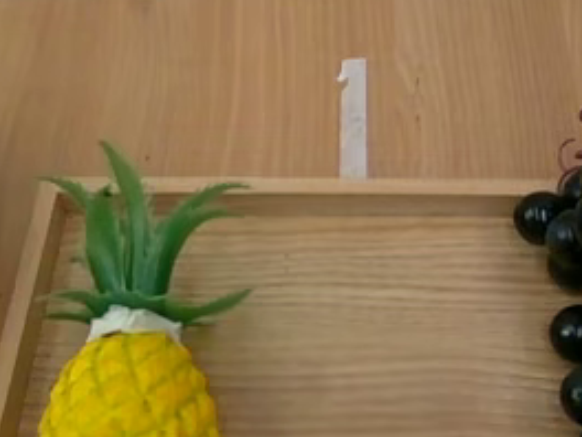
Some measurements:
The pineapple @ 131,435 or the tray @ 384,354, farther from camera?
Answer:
the tray
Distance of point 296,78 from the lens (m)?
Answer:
approx. 0.417 metres
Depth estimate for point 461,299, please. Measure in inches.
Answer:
approx. 13.0 inches
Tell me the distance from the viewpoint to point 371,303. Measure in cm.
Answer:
approx. 33.2 centimetres
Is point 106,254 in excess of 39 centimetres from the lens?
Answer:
nope
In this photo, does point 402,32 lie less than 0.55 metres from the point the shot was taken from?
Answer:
yep
